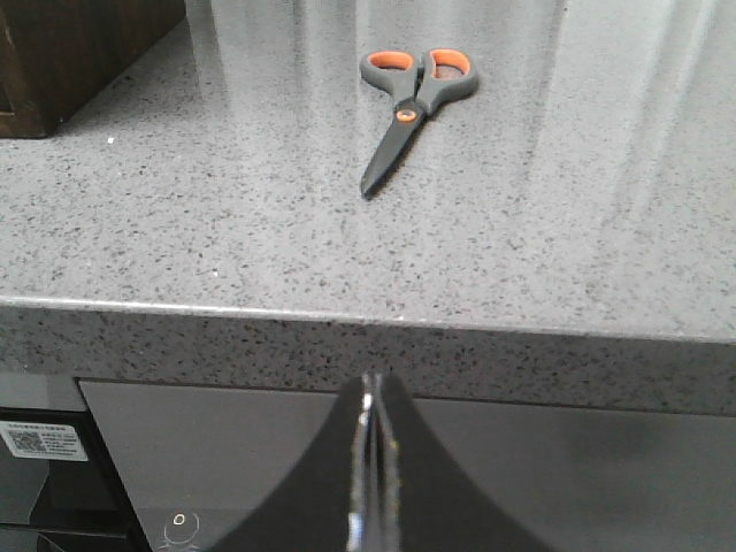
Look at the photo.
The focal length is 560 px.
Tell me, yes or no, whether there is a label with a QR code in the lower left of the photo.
Yes, there is.
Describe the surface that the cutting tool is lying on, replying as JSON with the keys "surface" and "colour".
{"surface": "speckled stone-like countertop", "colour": "grey"}
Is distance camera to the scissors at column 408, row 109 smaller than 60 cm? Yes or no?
yes
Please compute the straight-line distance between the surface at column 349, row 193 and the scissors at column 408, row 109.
approximately 8.8 cm
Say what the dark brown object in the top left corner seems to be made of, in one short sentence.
It seems to be made of wood.
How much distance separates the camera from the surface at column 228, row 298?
approximately 20.6 cm
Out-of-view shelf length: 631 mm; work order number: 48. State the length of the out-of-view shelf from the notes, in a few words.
631 mm
